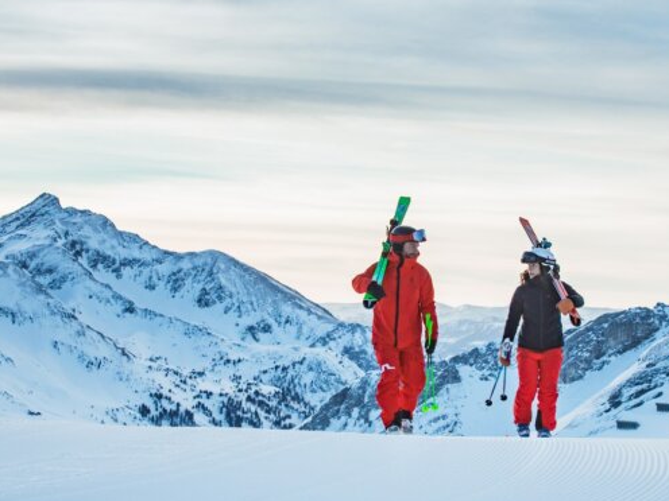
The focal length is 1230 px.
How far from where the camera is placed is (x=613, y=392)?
251 ft

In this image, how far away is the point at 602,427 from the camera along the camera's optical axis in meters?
62.1

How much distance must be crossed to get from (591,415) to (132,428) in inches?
2279

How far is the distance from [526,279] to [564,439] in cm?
589

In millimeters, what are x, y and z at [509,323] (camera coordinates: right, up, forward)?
(2839, -1194, 19924)

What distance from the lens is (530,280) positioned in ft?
66.0

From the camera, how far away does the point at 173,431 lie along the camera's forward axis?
53.2ft

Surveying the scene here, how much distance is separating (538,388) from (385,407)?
2754 mm

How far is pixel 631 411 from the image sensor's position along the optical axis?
53.8 metres

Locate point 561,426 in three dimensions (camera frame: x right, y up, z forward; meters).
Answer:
(14.06, -10.88, 75.59)

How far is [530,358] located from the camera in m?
19.7

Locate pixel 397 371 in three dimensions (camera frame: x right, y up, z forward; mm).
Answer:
(964, -1854, 18862)

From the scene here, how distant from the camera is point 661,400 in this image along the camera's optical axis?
52315mm

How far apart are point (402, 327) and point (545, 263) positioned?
9.92ft

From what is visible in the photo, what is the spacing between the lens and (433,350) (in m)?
18.7

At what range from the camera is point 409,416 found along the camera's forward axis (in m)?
18.9
